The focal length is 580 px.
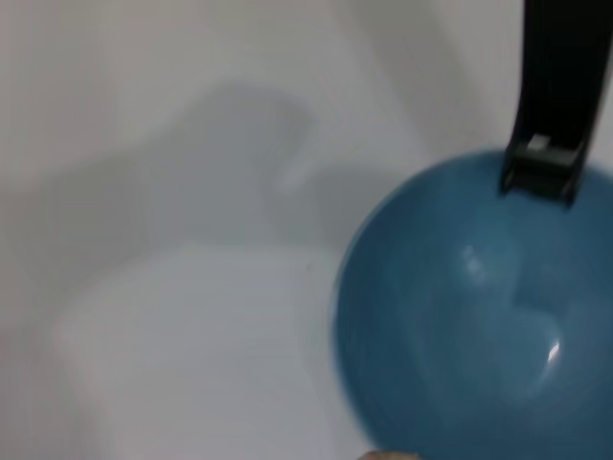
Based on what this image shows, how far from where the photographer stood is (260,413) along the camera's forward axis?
1.045 feet

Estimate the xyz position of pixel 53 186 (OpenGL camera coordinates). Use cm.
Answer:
(-16.9, 2.9, -38.2)

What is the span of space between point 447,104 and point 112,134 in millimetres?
242

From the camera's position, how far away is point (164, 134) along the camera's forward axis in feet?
1.33

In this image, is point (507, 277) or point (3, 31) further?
point (3, 31)

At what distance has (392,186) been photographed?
395 mm

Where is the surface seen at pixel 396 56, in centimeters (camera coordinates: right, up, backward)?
(6.4, 13.6, -45.3)

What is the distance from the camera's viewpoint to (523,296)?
1.088ft

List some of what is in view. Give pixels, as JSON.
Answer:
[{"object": "pastry", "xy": [388, 456]}]

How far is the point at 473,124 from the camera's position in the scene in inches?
16.69

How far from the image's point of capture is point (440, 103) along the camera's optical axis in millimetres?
432

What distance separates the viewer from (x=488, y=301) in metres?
0.33

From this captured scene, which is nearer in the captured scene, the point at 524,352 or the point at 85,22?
the point at 524,352

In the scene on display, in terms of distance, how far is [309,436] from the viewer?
31.4 centimetres

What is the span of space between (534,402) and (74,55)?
39.2 cm

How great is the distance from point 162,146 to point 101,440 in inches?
7.61

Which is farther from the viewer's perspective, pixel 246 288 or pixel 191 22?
pixel 191 22

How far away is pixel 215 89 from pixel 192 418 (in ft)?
0.77
